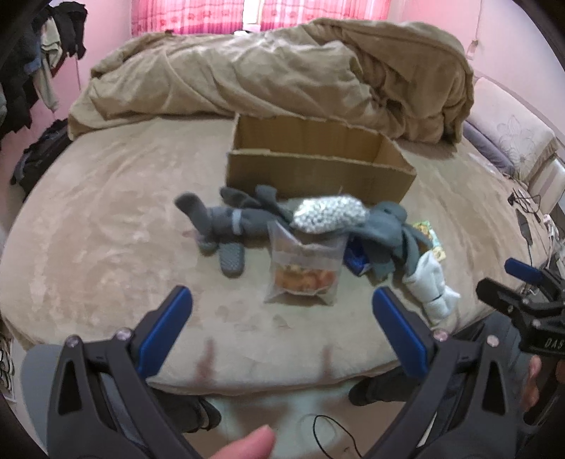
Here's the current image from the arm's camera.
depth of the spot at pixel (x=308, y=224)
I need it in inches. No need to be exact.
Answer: It's about 8 in away.
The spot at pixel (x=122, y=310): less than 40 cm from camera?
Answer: Yes
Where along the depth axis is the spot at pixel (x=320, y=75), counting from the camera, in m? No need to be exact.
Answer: It's 0.37 m away.
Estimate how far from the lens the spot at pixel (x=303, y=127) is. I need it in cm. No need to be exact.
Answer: Approximately 32 cm.
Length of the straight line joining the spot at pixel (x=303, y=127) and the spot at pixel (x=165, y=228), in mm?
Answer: Estimated: 250 mm.
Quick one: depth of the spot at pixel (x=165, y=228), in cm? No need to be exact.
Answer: Estimated at 23 cm.
